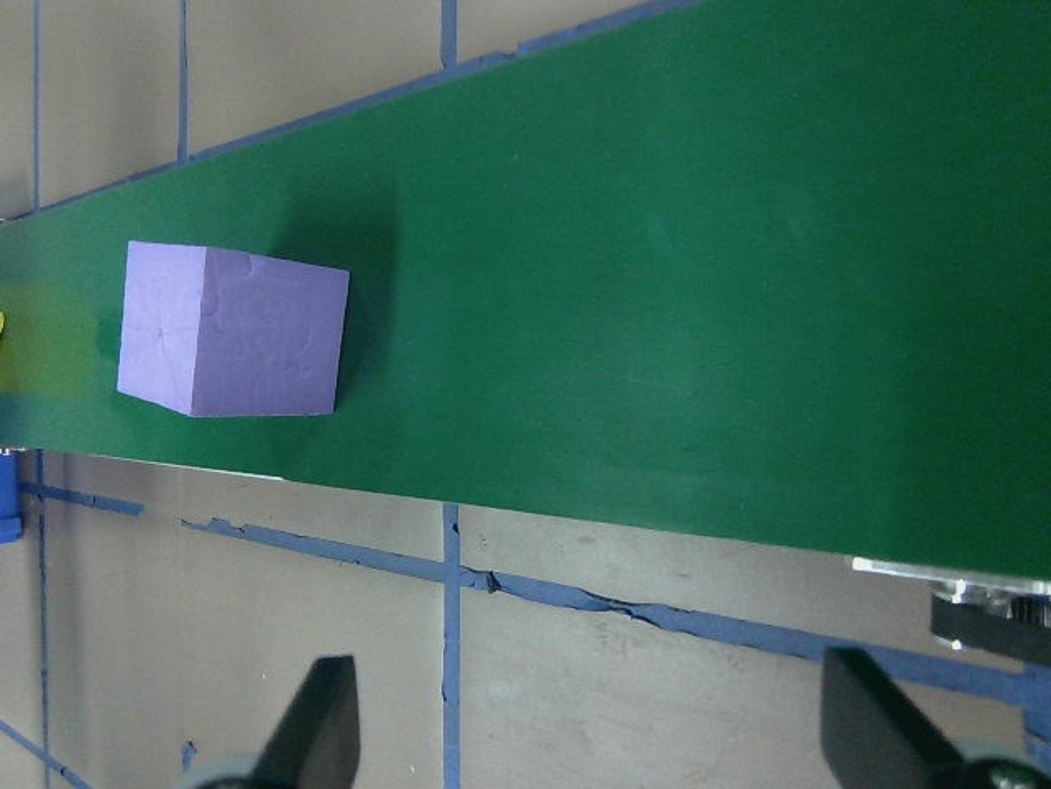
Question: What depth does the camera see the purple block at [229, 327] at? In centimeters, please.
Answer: Approx. 26.8cm

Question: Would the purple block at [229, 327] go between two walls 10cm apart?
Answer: Yes

